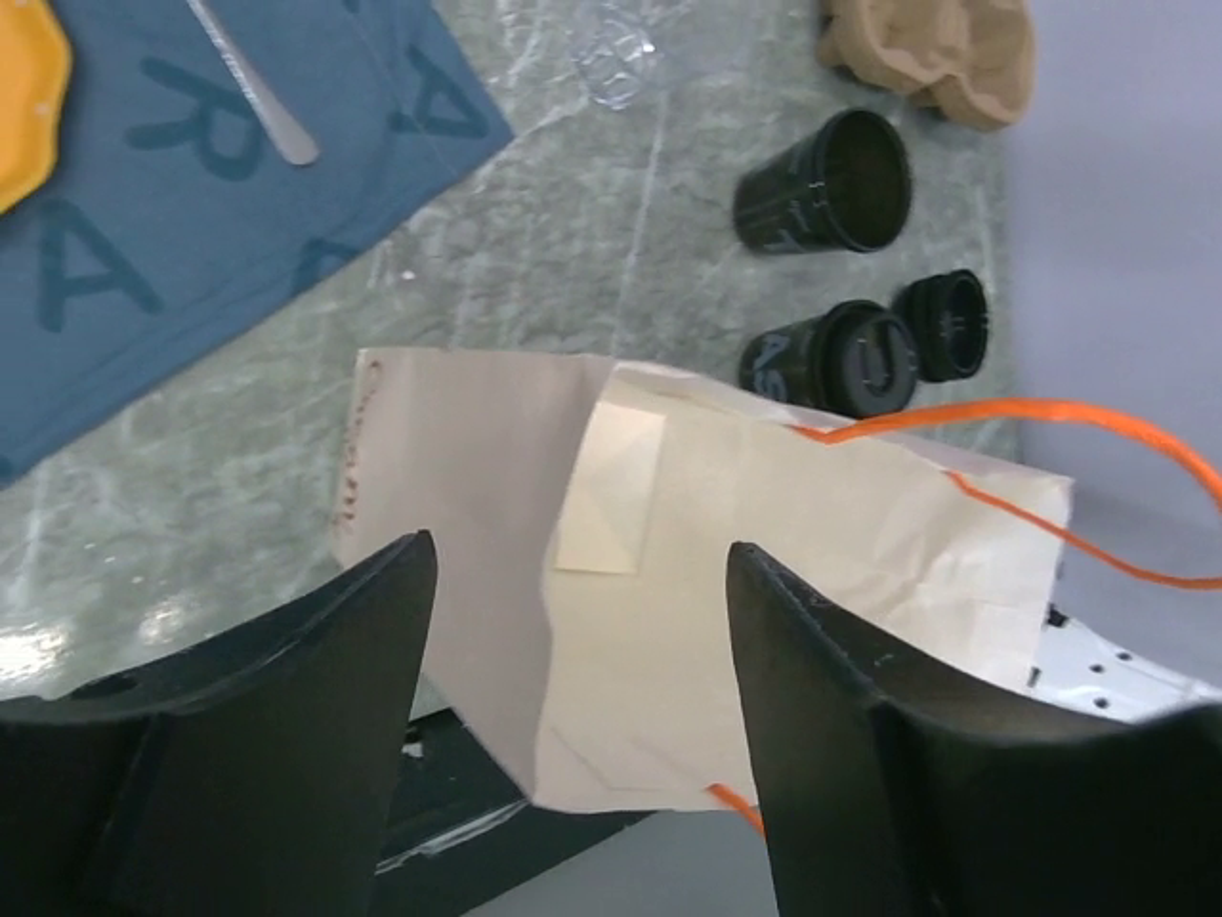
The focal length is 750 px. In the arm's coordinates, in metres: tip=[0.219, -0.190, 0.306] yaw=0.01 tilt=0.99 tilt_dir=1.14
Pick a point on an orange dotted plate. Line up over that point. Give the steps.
Orange dotted plate: pixel (35, 56)
Where the gripper would land: (300, 481)
Offset right in the picture ≈ -0.110 m
Offset up in the picture ≈ 0.184 m
Picture right, in the arm's axes = (cos(yaw), sin(yaw)) = (cos(0.01), sin(0.01)) = (1.000, 0.010)
Picture up, in the arm's axes = (-sin(yaw), cos(yaw)) = (-0.010, 1.000)
Move = offset right · picture right + offset up · picture up = -0.110 · (1.000, 0.010) + 0.184 · (-0.010, 1.000) = (-0.112, 0.183) m
New position = tip + move = (0.219, -0.190) + (-0.112, 0.183) = (0.107, -0.007) m
Distance to move = √((-0.112)² + 0.183²) = 0.215 m
Lined up before the move (within 0.02 m)? 0.215 ≥ 0.02, so no
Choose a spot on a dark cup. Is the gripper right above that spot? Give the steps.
Dark cup: pixel (783, 205)
Where the gripper would land: (300, 481)
Offset right in the picture ≈ 0.283 m
Offset up in the picture ≈ 0.177 m
Picture right, in the arm's axes = (cos(yaw), sin(yaw)) = (cos(0.01), sin(0.01)) = (1.000, 0.010)
Picture up, in the arm's axes = (-sin(yaw), cos(yaw)) = (-0.010, 1.000)
Move = offset right · picture right + offset up · picture up = 0.283 · (1.000, 0.010) + 0.177 · (-0.010, 1.000) = (0.281, 0.180) m
New position = tip + move = (0.219, -0.190) + (0.281, 0.180) = (0.500, -0.010) m
Distance to move = √(0.281² + 0.180²) = 0.334 m
Lined up (within 0.02 m)? 0.334 ≥ 0.02, so no
